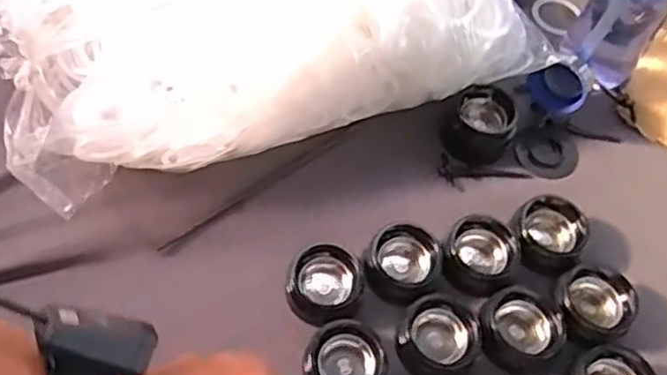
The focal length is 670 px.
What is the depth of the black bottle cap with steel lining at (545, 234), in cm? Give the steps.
Edge pixels: (549, 194), (549, 273)
Physical size ≈ 7.2 cm
Size in pixels = 273 - 194 = 79 px
Depth = focal length * physical size / size in pixels = 670 * 7.2 / 79 = 61.1 cm
